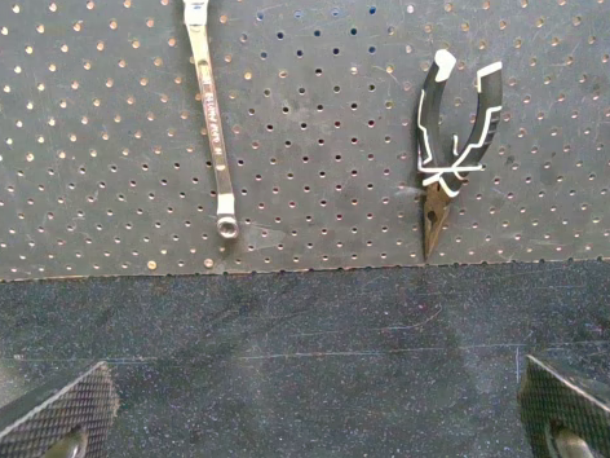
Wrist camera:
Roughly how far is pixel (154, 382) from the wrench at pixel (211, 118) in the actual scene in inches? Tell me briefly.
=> I get 7.4 inches.
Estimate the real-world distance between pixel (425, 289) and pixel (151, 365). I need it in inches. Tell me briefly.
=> Estimated: 8.7 inches.
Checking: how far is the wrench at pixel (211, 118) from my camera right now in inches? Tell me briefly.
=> 12.1 inches or so.
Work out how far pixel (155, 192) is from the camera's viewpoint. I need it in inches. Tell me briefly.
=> The depth is 13.6 inches.
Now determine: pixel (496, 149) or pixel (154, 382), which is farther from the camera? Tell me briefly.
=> Pixel (496, 149).
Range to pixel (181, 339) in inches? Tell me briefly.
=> I'd say 12.4 inches.
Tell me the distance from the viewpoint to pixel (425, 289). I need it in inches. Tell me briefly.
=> It's roughly 13.8 inches from the lens.
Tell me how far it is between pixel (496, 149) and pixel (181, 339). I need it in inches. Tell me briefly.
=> That's roughly 11.2 inches.
